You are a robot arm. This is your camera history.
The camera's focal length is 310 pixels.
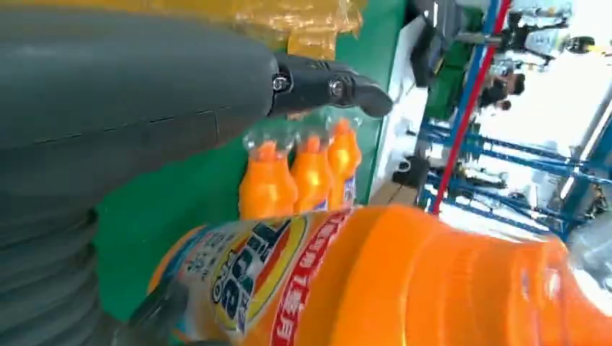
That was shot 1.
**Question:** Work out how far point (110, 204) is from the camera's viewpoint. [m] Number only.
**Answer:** 0.256

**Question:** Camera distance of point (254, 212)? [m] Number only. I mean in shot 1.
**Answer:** 0.374

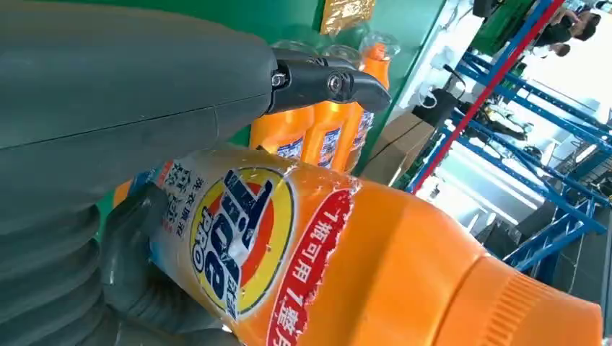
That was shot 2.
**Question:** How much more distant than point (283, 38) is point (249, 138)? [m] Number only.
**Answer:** 0.058

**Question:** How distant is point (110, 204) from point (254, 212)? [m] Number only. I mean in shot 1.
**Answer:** 0.156

